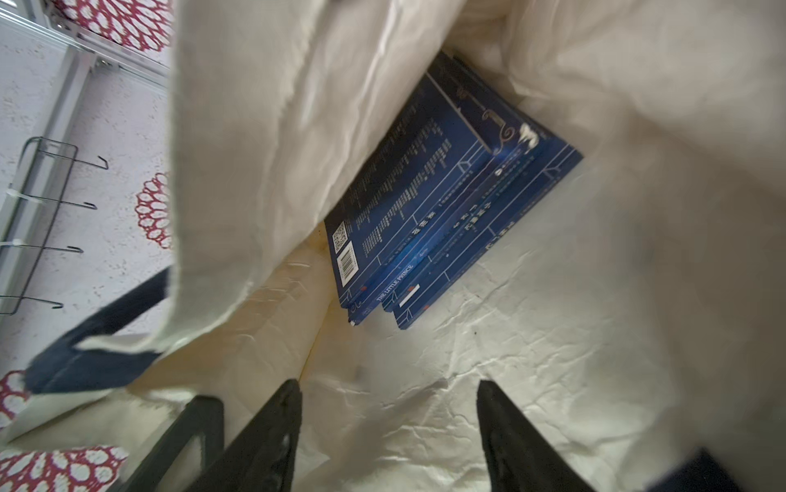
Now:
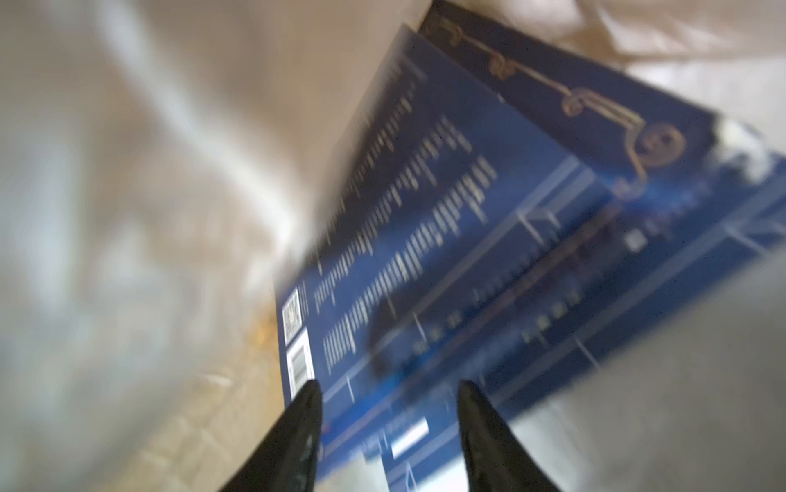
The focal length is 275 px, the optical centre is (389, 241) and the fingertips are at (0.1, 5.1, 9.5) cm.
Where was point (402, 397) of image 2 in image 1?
[406, 261]
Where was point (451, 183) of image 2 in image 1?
[432, 151]
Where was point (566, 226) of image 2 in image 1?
[476, 167]
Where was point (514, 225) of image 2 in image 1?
[455, 168]
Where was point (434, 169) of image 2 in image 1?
[425, 144]
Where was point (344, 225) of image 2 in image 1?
[376, 178]
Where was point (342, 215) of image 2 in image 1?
[375, 173]
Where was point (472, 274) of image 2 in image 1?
[437, 193]
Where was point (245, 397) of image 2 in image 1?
[315, 275]
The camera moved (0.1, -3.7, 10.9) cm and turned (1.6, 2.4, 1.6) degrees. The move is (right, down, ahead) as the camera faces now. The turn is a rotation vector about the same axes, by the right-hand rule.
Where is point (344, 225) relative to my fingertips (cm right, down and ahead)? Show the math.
In image 1: (376, 178)
Lens distortion: small, but non-square pixels can throw off triangulation
Estimated depth ~ 15.3 cm
Right of the camera = (x - centre x) * depth / focal length = (344 - 389) * 15.3 / 275 = -2.5 cm
Down from the camera = (y - centre y) * depth / focal length = (225 - 241) * 15.3 / 275 = -0.9 cm
Offset = (right, down, depth) - fingertips = (-2.5, -0.9, 15.3) - (0.1, 5.1, 9.5) = (-2.6, -6.0, 5.8) cm
Would the fingertips close on that exact spot? no
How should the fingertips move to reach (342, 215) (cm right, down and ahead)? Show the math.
In image 1: (375, 173)
Lens distortion: small, but non-square pixels can throw off triangulation
Estimated depth ~ 15.5 cm
Right of the camera = (x - centre x) * depth / focal length = (342 - 389) * 15.5 / 275 = -2.6 cm
Down from the camera = (y - centre y) * depth / focal length = (215 - 241) * 15.5 / 275 = -1.5 cm
Offset = (right, down, depth) - fingertips = (-2.6, -1.5, 15.5) - (0.1, 5.1, 9.5) = (-2.7, -6.6, 6.0) cm
Would the fingertips close on that exact spot? no
